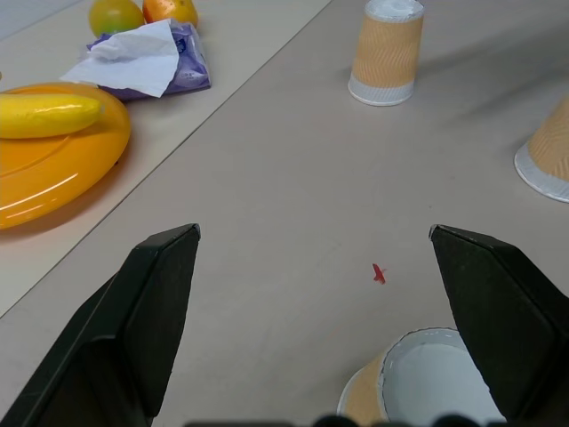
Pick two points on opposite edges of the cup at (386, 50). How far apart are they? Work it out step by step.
Actual span ~ 5.9 cm
Opposite edges: (358, 46), (418, 56)
Span in pixels = sqrt((418 - 358)**2 + (56 - 46)**2) = 61 px
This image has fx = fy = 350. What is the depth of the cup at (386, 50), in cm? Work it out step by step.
Depth = focal length * actual span / span in pixels = 350 * 5.9 / 61 = 33.9 cm
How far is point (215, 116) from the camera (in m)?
0.367
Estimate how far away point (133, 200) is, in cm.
30.0
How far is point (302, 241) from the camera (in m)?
0.262
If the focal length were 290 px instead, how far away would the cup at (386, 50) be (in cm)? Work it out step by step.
Depth = focal length * actual span / span in pixels = 290 * 5.9 / 61 = 28.0 cm
